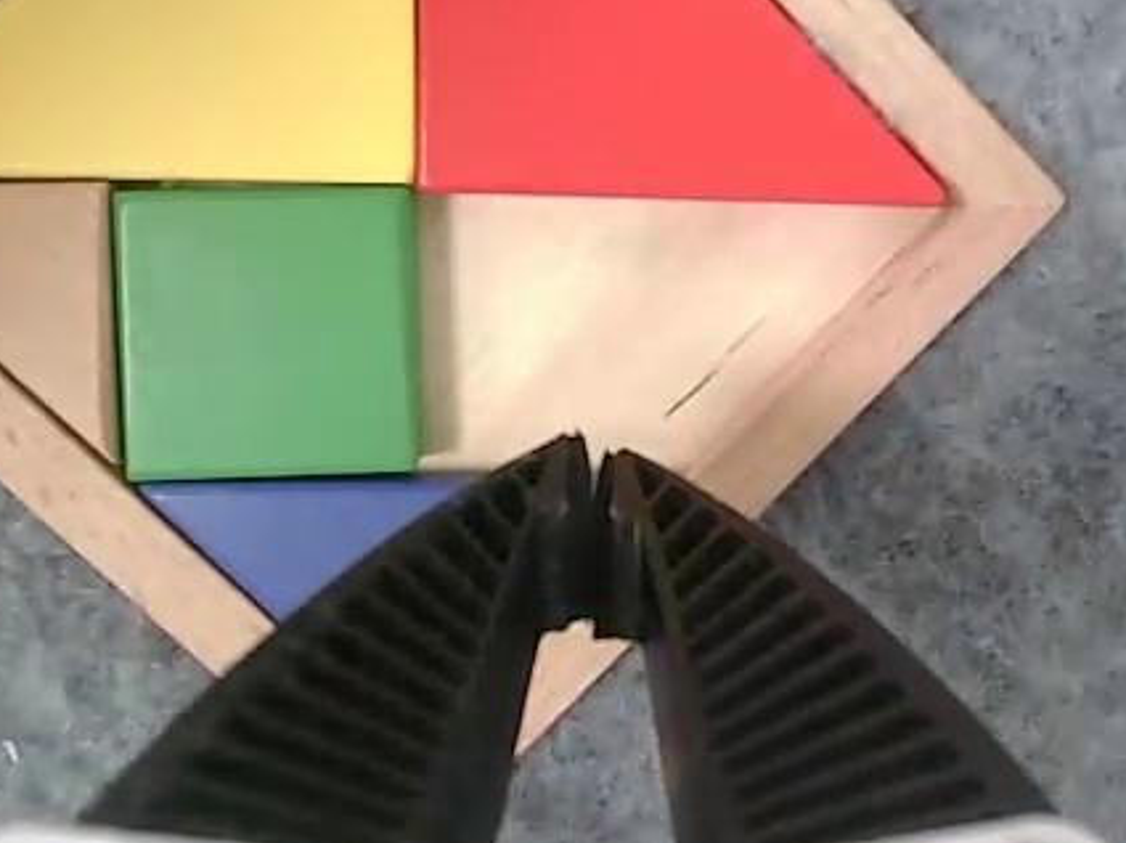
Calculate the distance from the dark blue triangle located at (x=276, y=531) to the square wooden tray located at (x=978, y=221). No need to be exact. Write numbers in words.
one hundred two millimetres
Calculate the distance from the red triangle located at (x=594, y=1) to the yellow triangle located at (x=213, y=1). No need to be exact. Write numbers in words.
forty-seven millimetres
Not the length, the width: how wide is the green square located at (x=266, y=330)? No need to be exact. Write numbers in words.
thirty-seven millimetres
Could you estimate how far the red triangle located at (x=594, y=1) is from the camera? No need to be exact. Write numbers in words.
one hundred fifty-four millimetres
